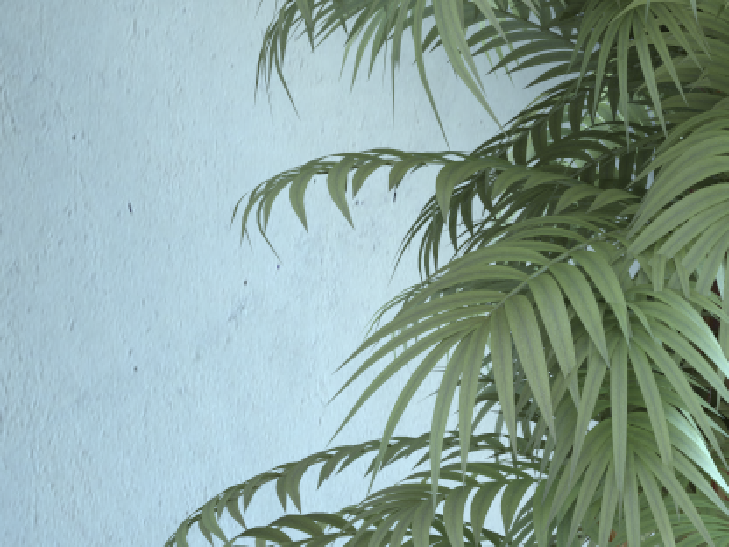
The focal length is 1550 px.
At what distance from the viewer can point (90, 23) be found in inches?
84.4

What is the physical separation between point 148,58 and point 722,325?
4.34 feet

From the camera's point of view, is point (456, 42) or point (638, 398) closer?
point (456, 42)

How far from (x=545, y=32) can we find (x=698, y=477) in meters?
0.60

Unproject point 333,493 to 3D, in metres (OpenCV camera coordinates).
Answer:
(-0.05, 0.33, 2.36)

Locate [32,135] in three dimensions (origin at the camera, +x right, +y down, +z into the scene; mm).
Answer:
(-447, -185, 2091)

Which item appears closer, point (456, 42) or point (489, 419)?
point (456, 42)

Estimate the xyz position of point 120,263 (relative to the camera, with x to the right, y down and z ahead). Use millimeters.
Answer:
(-340, -14, 2162)

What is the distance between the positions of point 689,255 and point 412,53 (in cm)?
147

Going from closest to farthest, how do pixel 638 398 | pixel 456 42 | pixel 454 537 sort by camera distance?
pixel 456 42 → pixel 638 398 → pixel 454 537

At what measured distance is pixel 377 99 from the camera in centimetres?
242

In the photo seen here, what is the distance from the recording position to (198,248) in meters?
2.24

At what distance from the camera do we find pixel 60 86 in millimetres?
2115

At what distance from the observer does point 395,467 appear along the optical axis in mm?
2432

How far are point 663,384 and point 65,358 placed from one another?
124 centimetres

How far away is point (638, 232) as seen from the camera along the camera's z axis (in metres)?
1.10

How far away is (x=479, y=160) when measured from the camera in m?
1.24

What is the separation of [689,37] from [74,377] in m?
1.17

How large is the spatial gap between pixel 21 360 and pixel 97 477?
0.20 meters

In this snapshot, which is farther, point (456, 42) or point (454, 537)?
point (454, 537)

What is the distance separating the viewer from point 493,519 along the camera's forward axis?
2.55 meters

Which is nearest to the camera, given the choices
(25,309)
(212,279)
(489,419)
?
(25,309)

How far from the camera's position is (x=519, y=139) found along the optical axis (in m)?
1.48
